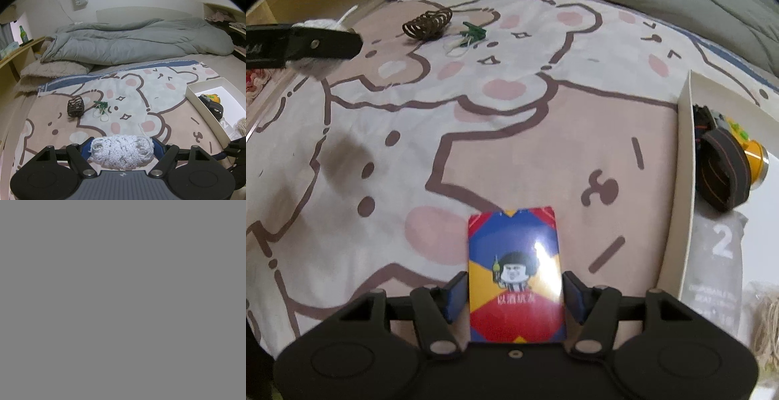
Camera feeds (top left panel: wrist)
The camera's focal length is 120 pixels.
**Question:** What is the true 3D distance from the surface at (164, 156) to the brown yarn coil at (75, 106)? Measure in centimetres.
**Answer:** 36.0 centimetres.

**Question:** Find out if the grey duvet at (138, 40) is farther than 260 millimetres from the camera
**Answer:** Yes.

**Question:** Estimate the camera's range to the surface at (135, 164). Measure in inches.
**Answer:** 4.4 inches.

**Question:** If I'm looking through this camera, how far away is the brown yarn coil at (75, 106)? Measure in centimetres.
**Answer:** 37.6 centimetres.

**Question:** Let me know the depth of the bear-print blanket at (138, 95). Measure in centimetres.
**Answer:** 42.8 centimetres.

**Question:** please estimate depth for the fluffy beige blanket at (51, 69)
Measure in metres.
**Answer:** 0.487 metres.

